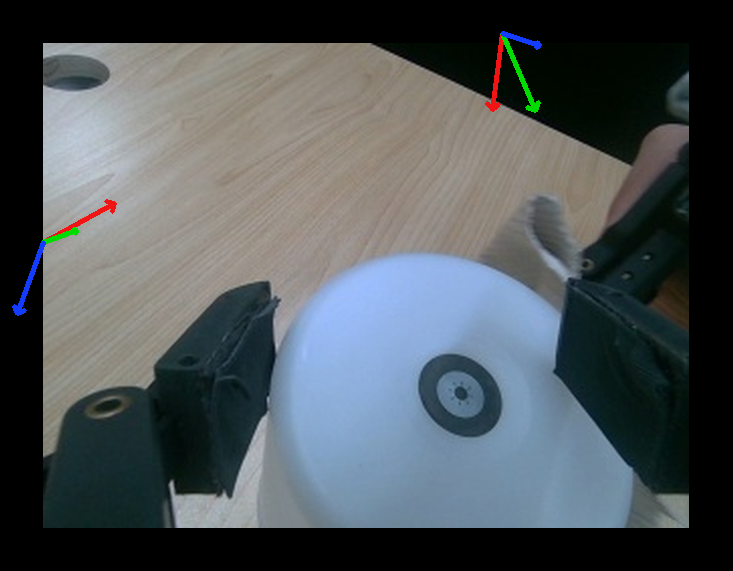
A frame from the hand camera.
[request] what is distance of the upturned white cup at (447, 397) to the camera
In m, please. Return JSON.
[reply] {"estimate_m": 0.096}
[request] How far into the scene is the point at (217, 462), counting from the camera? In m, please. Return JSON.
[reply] {"estimate_m": 0.072}
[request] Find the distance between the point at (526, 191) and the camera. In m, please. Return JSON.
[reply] {"estimate_m": 0.358}
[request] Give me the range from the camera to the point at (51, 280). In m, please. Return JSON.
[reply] {"estimate_m": 0.221}
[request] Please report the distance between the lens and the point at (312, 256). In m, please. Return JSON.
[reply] {"estimate_m": 0.267}
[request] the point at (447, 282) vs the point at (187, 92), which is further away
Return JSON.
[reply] {"estimate": "point at (187, 92)"}
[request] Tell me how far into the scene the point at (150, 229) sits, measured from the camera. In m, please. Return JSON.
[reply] {"estimate_m": 0.253}
